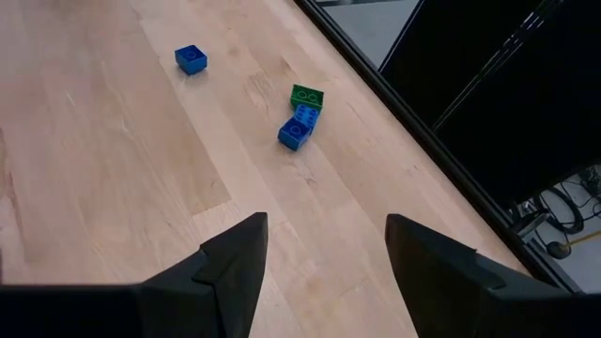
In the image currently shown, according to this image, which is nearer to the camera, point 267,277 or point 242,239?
point 242,239

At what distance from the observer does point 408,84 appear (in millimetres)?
1689

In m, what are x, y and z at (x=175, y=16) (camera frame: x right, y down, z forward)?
(-0.212, -0.259, 0.502)

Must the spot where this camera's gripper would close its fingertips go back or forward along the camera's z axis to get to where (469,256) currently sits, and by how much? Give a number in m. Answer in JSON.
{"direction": "back", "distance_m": 0.036}

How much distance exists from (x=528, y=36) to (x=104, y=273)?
144.7cm

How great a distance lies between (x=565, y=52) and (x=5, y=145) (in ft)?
4.91

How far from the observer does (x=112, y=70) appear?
0.41 metres

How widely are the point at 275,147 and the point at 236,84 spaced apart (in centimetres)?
12.3

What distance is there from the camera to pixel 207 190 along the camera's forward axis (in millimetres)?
349

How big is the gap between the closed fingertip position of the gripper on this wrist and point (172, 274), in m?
0.06

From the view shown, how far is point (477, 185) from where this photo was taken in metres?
0.43

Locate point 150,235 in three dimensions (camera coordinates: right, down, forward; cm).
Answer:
(-15.4, 6.4, 30.8)

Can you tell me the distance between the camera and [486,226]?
1.370 feet

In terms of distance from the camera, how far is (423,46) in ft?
5.02

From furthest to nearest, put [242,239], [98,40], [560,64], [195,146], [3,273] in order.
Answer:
[560,64] → [98,40] → [195,146] → [3,273] → [242,239]

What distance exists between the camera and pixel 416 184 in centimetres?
42.9

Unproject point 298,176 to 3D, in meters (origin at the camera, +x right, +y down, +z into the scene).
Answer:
(-0.005, 0.007, 0.389)

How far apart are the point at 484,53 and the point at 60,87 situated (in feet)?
4.72

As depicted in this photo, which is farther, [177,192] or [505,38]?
[505,38]

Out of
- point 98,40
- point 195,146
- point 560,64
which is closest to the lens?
point 195,146

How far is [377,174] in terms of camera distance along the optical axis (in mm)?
422

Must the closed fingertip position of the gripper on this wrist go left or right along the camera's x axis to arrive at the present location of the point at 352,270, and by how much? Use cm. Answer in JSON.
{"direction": "right", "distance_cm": 4.5}

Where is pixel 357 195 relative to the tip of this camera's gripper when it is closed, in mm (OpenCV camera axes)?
(61, 12, 285)

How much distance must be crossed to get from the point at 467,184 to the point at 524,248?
0.11 meters

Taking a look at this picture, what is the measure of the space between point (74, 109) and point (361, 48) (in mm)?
2072

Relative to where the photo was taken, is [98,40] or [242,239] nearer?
[242,239]

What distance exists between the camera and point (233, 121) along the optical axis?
0.41 meters
